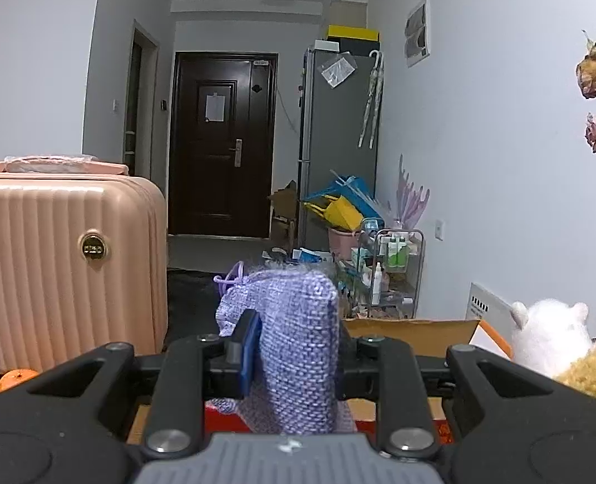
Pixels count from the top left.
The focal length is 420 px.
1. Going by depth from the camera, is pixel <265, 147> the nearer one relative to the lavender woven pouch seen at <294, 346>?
no
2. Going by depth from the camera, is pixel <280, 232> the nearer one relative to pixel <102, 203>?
no
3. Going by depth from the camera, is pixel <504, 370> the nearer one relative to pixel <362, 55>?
yes
